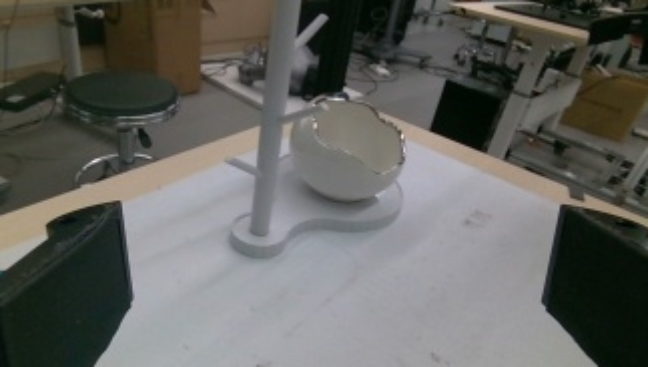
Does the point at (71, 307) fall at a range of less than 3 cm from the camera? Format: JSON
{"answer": false}
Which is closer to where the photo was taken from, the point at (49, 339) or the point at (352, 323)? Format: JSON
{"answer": "point at (49, 339)"}
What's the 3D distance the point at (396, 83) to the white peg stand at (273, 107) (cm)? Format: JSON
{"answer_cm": 301.2}
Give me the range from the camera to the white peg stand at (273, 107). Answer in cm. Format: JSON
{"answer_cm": 36.7}
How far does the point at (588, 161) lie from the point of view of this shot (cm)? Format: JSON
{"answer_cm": 244.4}
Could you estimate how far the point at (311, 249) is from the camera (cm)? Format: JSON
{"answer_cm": 45.2}
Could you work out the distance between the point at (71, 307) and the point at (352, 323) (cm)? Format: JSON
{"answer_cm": 33.5}
